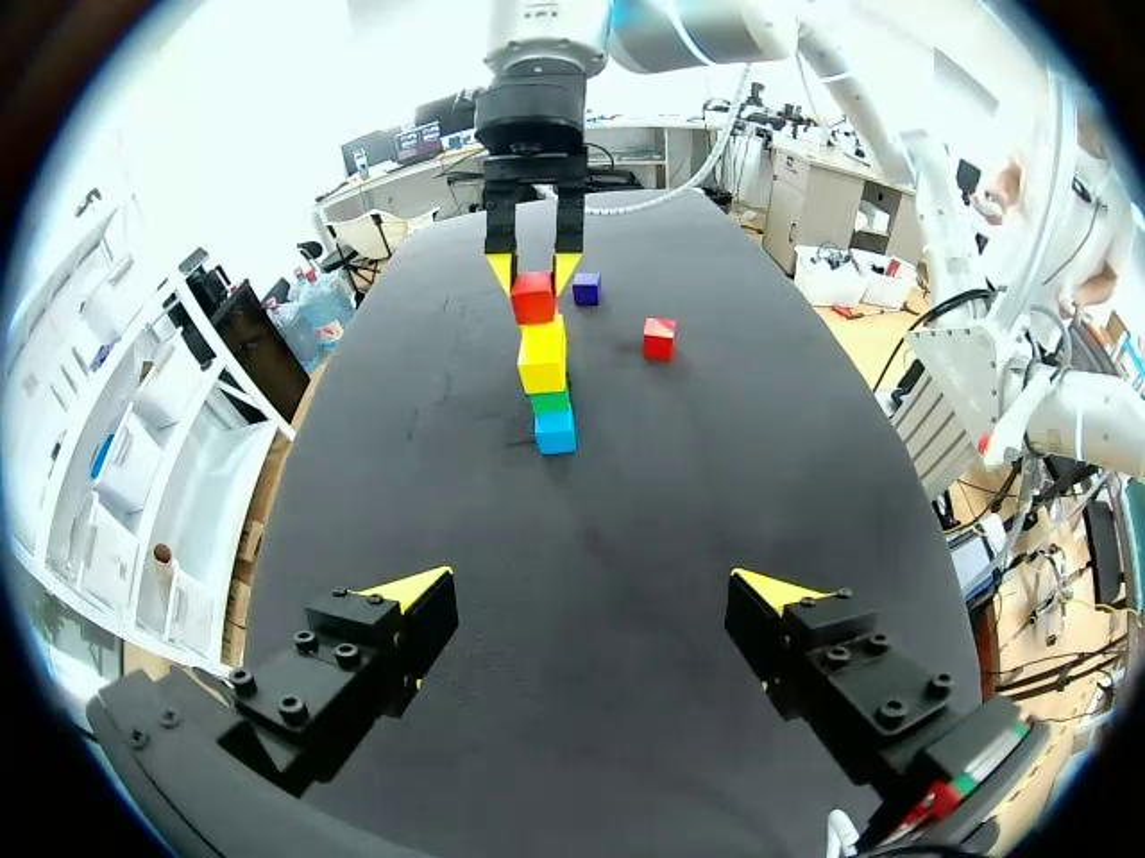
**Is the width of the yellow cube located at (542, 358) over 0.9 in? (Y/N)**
Y

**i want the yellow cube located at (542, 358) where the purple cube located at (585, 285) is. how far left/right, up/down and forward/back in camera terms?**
right: 1.1 in, then up: 5.0 in, then forward: 6.4 in

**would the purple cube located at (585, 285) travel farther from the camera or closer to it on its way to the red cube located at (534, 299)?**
closer

